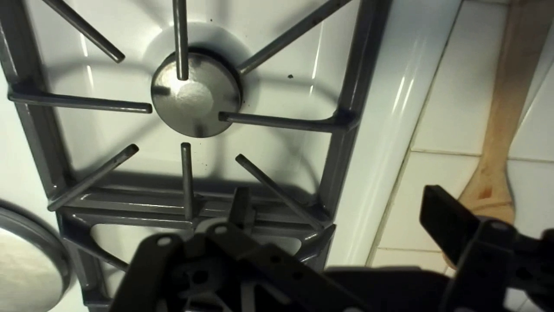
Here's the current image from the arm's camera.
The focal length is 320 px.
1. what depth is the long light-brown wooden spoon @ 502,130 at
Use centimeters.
25.8
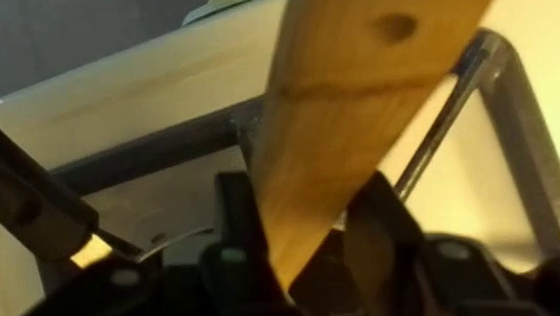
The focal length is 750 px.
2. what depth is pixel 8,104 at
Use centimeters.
39.5
